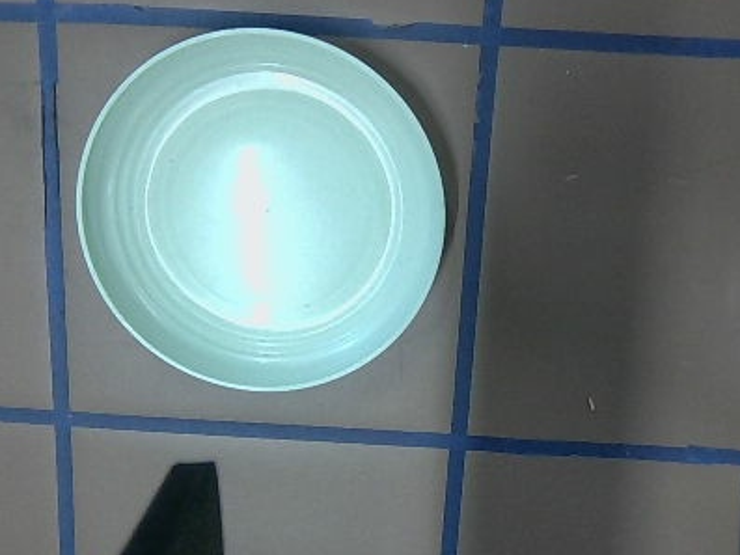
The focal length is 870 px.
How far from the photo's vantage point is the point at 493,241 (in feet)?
1.616

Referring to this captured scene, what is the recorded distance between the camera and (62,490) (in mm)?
553

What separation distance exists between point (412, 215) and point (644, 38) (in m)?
0.157

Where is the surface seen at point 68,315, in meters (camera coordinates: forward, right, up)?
(0.523, -0.177, -0.022)

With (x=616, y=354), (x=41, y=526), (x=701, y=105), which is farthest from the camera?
(x=41, y=526)

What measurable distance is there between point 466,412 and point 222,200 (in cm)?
18.9

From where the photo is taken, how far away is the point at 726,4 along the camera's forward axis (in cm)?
45.0

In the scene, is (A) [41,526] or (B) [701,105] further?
(A) [41,526]

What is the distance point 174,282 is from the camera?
1.664 feet

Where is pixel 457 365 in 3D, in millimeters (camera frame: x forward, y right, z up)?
(513, 52, -52)

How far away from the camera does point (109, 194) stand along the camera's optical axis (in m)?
0.493

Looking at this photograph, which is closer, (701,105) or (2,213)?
(701,105)

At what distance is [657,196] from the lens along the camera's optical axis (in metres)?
0.479

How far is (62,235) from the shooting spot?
20.09 inches

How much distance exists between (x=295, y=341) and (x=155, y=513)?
1.261 ft

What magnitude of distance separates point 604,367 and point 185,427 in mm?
254

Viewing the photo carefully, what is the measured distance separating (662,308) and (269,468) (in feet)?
0.834

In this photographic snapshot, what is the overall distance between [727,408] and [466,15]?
0.899ft

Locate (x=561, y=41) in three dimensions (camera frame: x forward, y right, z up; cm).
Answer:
(46.2, 10.3, 12.7)

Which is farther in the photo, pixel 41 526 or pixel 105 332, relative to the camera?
pixel 41 526

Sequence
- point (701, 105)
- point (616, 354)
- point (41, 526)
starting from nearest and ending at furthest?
point (701, 105)
point (616, 354)
point (41, 526)

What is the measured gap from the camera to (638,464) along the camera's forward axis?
521mm

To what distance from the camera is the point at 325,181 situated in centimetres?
48.7
